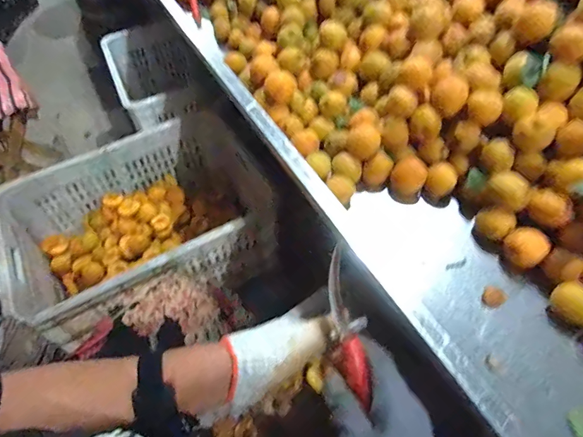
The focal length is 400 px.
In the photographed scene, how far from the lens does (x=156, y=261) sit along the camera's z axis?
714 mm

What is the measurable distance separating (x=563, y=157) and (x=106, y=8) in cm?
180.6

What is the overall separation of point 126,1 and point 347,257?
1666 millimetres

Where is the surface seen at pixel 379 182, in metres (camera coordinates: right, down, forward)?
(0.136, -0.056, 0.644)

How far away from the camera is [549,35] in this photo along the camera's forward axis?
59.4 centimetres

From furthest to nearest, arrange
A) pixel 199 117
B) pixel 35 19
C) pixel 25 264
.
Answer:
pixel 35 19 → pixel 199 117 → pixel 25 264

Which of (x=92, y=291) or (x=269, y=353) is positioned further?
(x=92, y=291)

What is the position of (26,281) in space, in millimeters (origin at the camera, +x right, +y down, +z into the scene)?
(-529, 125, 775)

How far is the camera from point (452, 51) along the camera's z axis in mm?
671

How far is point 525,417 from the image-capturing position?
1.496ft

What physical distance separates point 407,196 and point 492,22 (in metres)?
0.296

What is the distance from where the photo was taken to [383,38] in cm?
70.0

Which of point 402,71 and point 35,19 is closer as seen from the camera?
point 402,71

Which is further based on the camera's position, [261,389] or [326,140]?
[326,140]

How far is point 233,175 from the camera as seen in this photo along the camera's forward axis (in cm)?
106.0

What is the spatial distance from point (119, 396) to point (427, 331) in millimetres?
342

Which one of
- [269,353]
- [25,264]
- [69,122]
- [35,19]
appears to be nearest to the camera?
[269,353]

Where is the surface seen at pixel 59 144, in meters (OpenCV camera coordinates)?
(-0.776, -0.246, 1.308)

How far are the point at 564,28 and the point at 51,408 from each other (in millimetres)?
734

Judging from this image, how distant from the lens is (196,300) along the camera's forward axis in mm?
486

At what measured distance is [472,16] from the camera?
0.685 metres

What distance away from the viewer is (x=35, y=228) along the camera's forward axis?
0.937m

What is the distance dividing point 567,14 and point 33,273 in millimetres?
1036
